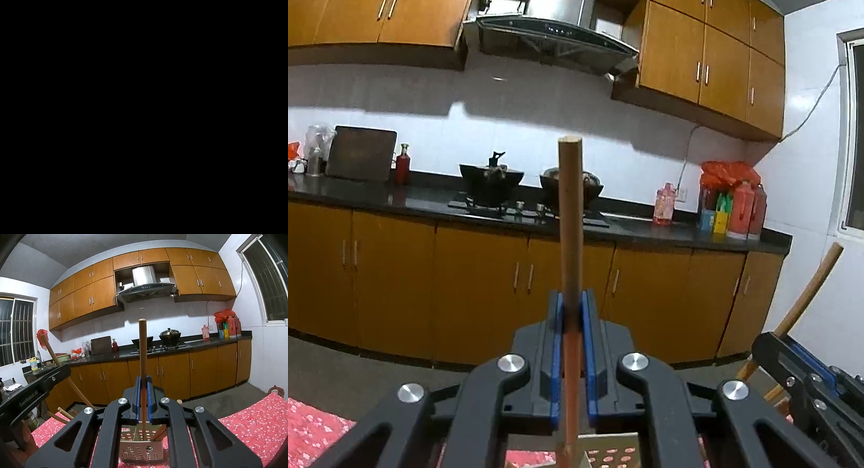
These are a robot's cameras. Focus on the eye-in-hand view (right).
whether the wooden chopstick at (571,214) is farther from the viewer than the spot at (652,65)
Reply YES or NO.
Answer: NO
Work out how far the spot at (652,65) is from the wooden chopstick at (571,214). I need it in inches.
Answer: The vector from the spot at (652,65) to the wooden chopstick at (571,214) has a length of 67 in.
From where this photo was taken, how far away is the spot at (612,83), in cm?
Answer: The distance between the lens and the spot at (612,83) is 183 cm.
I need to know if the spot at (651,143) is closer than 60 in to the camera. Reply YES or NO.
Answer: NO
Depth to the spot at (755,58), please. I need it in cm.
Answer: In camera coordinates, the spot at (755,58) has a depth of 163 cm.
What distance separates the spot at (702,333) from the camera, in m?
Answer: From the viewpoint of this photo, the spot at (702,333) is 1.67 m away.
